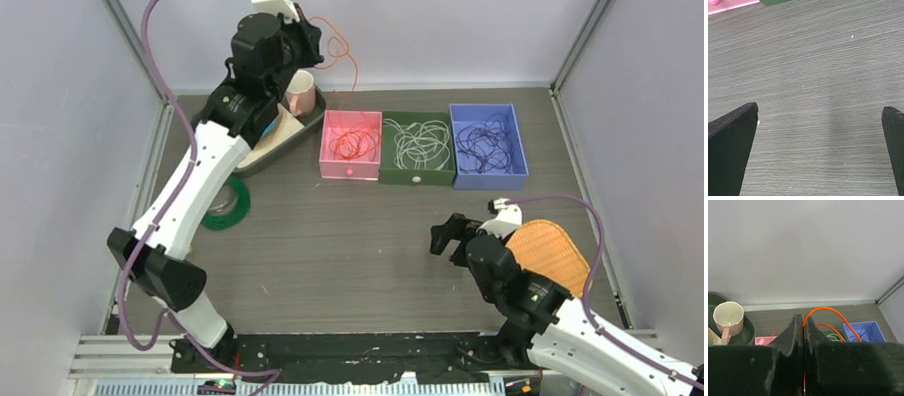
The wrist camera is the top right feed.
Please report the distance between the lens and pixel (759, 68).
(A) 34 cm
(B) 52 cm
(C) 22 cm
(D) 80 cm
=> A
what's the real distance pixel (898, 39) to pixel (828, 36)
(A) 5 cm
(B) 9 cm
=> B
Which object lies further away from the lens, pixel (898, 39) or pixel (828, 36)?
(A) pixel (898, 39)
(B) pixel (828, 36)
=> B
